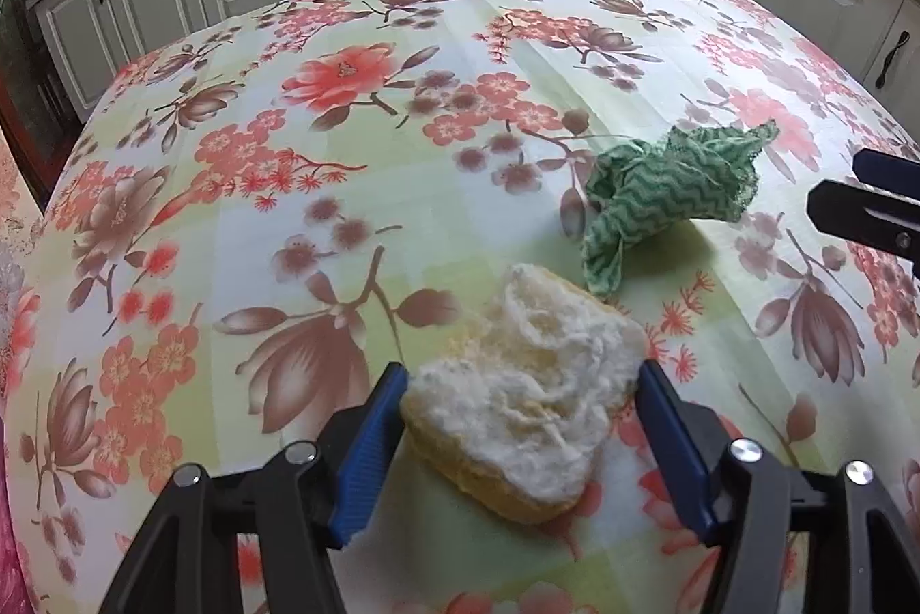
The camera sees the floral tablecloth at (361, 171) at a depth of 18.0 cm.
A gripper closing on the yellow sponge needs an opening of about 4.6 cm.
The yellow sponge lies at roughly 9.6 cm from the camera.
